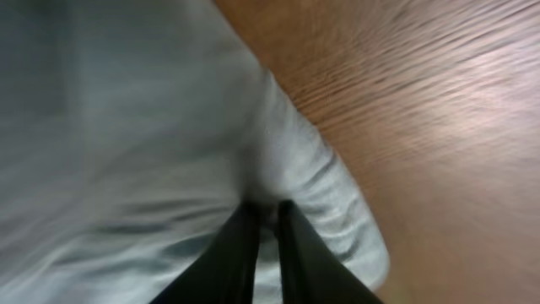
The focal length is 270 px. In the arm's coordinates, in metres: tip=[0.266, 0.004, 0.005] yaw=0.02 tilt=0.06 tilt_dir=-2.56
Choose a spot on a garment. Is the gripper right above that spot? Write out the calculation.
Garment: at (154, 129)
Where the gripper would land: (268, 229)
Error right in the picture: about -0.036 m
Error up in the picture: about 0.041 m
Picture right, in the arm's axes = (cos(yaw), sin(yaw)) = (cos(0.02), sin(0.02)) = (1.000, 0.020)
Picture up, in the arm's axes = (-sin(yaw), cos(yaw)) = (-0.020, 1.000)
Move = error right * picture right + error up * picture up = -0.036 * (1.000, 0.020) + 0.041 * (-0.020, 1.000) = (-0.037, 0.040) m
New position = tip + move = (0.266, 0.004) + (-0.037, 0.040) = (0.229, 0.044) m
Distance to move = sqrt((-0.037)^2 + 0.040^2) = 0.054 m
Lined up (within 0.02 m)? 0.054 >= 0.02, so no
